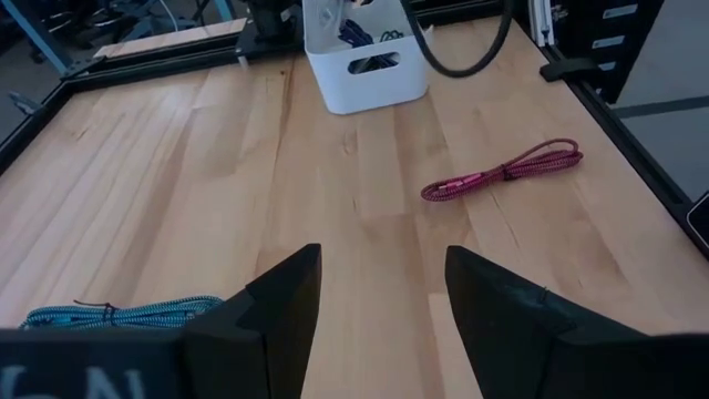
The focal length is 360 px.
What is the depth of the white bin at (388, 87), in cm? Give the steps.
Physical size: about 11.3 cm
Edges: (309, 60), (414, 38)
Size in pixels = sqrt((414 - 309)^2 + (60 - 38)^2) = 107 px
Distance = focal length * physical size / size in pixels = 360 * 11.3 / 107 = 38.0 cm
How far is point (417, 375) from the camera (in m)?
0.232
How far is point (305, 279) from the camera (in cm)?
8.1
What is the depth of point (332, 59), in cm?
38.3
